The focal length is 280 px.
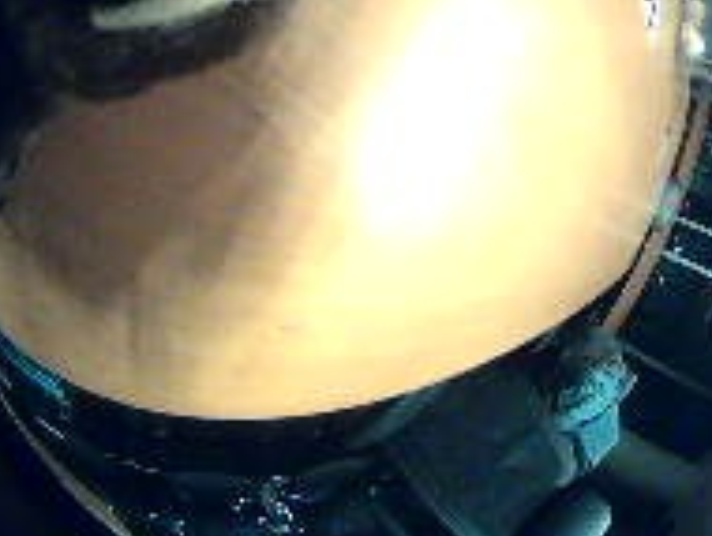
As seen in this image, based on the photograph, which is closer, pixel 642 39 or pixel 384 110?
pixel 384 110

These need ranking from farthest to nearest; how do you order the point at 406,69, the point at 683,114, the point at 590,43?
the point at 683,114, the point at 590,43, the point at 406,69

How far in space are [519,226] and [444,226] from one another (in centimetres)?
11.4

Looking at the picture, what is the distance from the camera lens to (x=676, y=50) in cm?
27.6

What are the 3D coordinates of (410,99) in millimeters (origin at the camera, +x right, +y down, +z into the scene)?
(26, -86, 127)

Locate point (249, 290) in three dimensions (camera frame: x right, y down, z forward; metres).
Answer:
(-0.059, 0.015, 0.167)

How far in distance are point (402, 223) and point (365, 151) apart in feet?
0.194

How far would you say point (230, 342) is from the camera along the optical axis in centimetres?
18.8

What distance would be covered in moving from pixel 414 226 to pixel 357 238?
0.040 m

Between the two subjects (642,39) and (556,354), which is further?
(556,354)

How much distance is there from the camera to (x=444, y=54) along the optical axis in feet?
0.376

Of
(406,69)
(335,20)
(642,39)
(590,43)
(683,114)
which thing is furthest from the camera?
(683,114)

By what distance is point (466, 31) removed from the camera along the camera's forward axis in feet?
0.358

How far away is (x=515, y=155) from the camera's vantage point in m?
0.190

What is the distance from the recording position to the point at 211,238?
13.8cm

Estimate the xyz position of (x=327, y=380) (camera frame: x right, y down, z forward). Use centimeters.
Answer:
(-2.7, 9.9, 26.1)

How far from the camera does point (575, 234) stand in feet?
1.222

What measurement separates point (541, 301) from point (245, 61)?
1.745 feet

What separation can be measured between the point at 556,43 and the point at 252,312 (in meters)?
0.294

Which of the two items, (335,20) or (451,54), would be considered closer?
(335,20)

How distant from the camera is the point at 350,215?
0.528 ft

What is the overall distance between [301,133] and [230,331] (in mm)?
129

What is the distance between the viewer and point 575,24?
126 mm
